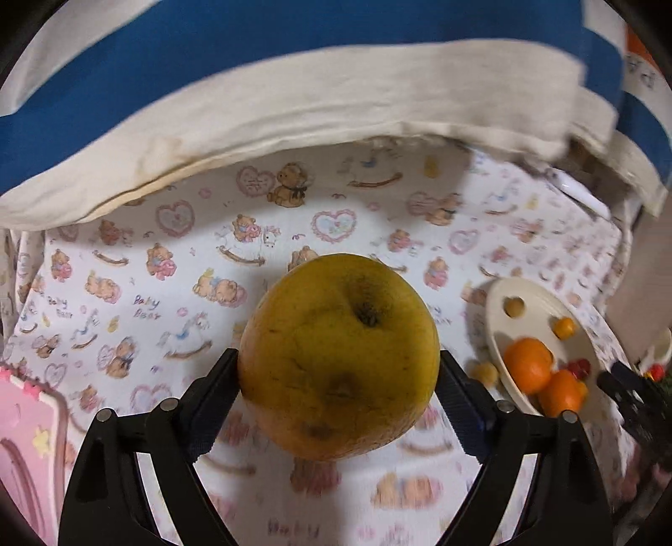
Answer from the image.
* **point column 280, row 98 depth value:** 3 inches.
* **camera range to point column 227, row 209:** 7 inches.
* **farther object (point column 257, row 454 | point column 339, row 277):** Point column 257, row 454.
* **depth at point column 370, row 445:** 3 inches.
